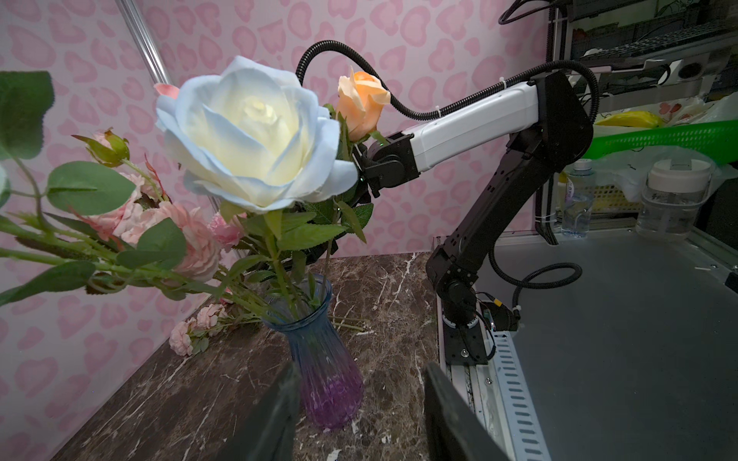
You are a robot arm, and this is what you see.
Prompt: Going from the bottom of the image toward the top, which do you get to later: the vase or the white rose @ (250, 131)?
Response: the white rose

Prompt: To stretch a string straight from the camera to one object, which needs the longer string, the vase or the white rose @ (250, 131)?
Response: the vase

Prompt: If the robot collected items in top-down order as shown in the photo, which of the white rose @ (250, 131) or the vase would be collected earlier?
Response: the white rose

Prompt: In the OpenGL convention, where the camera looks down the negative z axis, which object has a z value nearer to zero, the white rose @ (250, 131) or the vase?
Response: the white rose

